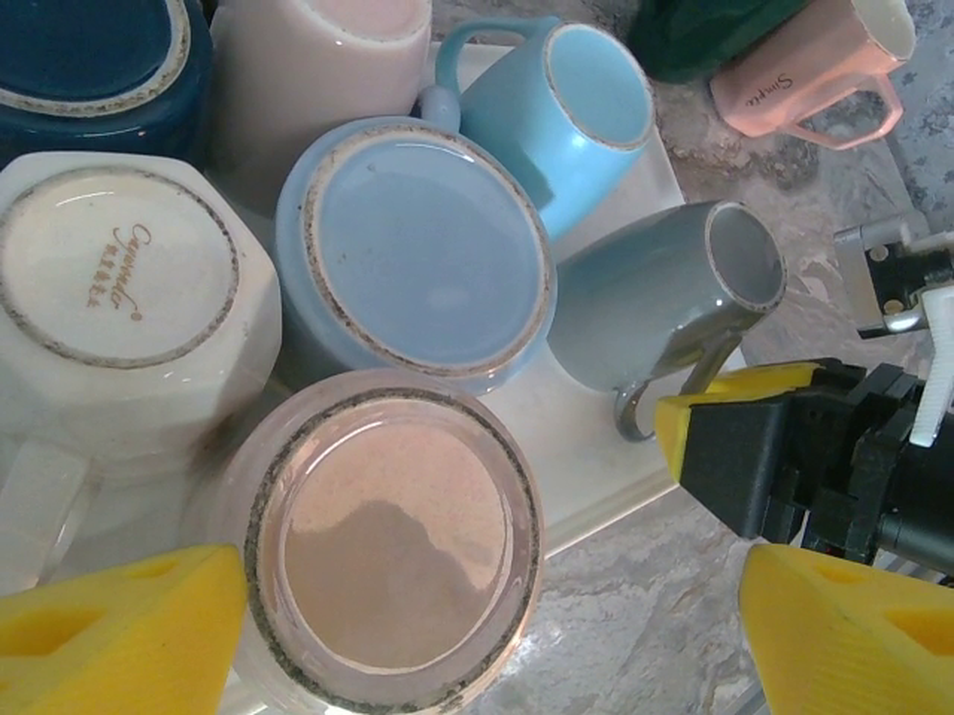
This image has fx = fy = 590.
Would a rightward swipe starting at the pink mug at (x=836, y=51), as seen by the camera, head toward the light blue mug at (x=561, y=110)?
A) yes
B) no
B
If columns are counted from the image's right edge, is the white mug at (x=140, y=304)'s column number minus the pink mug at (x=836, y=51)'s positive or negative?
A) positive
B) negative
A
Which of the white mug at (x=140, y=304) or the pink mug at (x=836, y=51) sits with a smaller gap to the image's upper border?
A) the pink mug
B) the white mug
A
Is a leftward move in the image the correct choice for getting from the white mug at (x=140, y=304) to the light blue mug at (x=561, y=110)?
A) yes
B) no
B
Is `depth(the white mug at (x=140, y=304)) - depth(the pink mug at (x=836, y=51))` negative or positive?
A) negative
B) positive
A
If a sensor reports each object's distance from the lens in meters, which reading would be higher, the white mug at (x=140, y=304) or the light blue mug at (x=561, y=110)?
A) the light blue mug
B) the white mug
A
